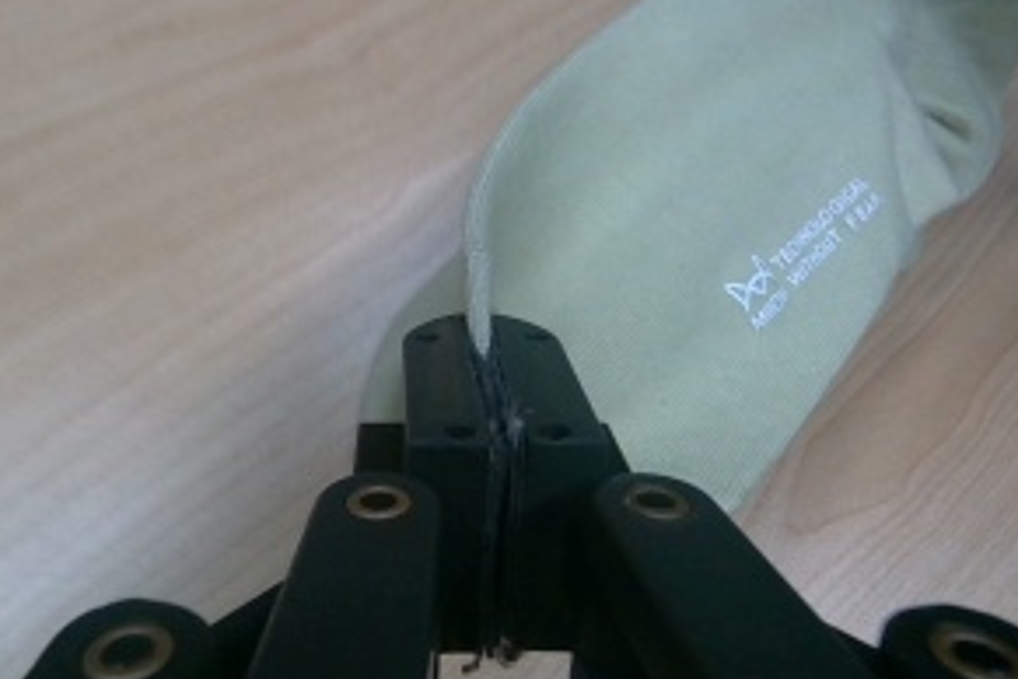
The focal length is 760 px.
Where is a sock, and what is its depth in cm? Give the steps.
Location: (729, 159)
Opposite edges: (548, 82), (868, 319)
Apparent size = sqrt((868 - 548)**2 + (319 - 82)**2) = 398 px
Real size ~ 6.5 cm
Depth = focal length * real size / apparent size = 760 * 6.5 / 398 = 12.4 cm
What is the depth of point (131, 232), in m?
0.197
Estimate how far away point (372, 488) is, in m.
0.075
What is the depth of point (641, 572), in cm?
6.3
